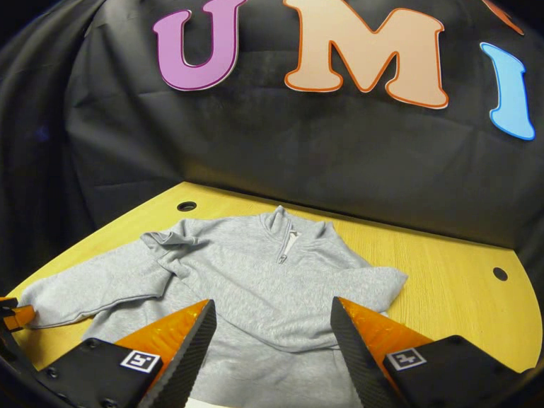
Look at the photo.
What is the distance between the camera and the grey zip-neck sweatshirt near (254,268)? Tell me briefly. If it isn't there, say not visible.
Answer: That's 36.7 cm.
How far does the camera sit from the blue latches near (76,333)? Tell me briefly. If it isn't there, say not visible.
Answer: not visible
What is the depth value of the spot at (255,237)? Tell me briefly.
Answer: Somewhere near 46.4 cm.
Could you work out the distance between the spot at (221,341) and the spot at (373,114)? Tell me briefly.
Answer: ~53.6 cm
